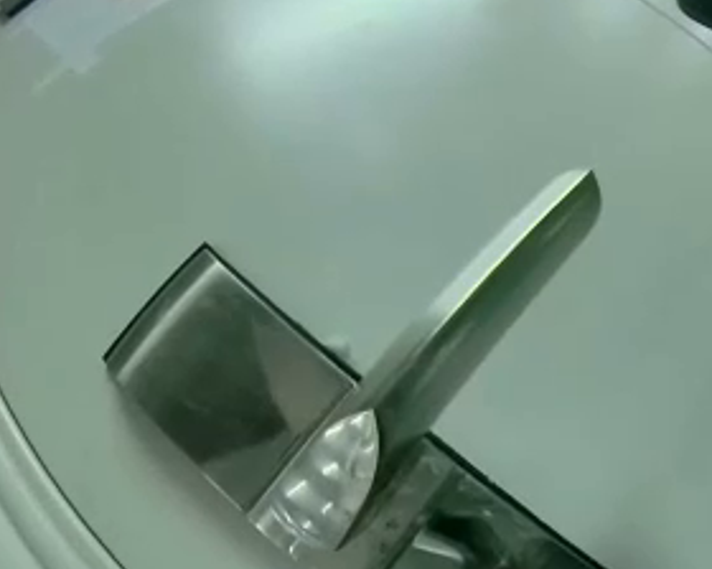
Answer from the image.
How far from the camera would you say pixel 270,372 is? No need to be exact. 155mm
How far is the handle located at 486,306 from pixel 611,476? No need to be exact. 97mm
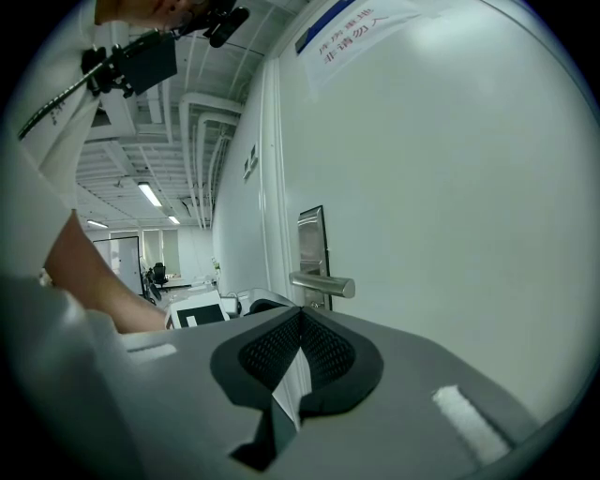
How far from the camera would you say the handle located at 324,283 is? No need to be exact. 177mm
How far is the handle located at 324,283 from pixel 382,179? No need to be exact. 156mm
